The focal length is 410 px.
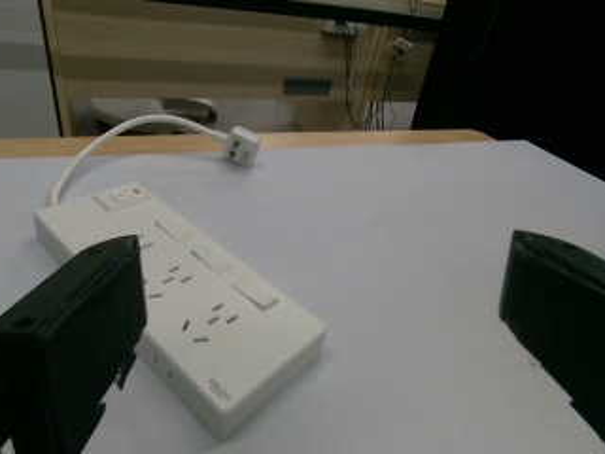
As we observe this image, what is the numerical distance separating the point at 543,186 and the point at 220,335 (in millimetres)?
507

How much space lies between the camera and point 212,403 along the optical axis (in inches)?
7.84

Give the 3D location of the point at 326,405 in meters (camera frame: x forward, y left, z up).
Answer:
(0.234, -0.013, -0.102)

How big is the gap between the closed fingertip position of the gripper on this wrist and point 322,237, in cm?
26.1

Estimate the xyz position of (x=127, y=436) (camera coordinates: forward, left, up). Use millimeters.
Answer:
(199, 87, -104)

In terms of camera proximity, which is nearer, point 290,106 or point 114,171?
point 114,171

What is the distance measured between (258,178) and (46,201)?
0.203 meters

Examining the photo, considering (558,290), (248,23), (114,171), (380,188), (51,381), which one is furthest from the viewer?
(248,23)

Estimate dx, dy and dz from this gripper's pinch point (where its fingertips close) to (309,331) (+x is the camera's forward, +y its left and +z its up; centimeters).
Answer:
(13.3, 0.0, -5.5)

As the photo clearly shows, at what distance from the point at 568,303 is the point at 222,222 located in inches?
12.27

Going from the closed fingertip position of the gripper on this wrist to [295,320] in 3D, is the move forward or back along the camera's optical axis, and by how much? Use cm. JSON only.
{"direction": "forward", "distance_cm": 13.8}

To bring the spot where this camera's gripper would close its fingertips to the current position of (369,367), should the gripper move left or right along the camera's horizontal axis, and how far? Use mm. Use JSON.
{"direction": "right", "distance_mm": 39}

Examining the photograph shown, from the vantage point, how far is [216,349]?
0.224 m

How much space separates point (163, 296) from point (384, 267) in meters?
0.188

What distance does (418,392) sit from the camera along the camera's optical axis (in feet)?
0.833

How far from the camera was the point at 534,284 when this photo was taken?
86 millimetres

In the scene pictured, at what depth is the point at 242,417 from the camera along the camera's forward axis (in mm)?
211

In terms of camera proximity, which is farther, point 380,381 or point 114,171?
point 114,171

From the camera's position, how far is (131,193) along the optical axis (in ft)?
1.074

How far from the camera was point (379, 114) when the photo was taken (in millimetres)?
1828

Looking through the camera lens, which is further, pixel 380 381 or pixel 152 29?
pixel 152 29

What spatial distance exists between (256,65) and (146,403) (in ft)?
4.803

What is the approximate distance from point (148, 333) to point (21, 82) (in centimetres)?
135.9

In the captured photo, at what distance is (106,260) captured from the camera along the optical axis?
7.9cm

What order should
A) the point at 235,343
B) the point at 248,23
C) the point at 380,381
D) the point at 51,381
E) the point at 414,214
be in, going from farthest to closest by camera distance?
the point at 248,23 → the point at 414,214 → the point at 380,381 → the point at 235,343 → the point at 51,381

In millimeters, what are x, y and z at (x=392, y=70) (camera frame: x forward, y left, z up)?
(1728, -372, 650)

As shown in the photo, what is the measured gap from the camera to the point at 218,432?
0.669 feet
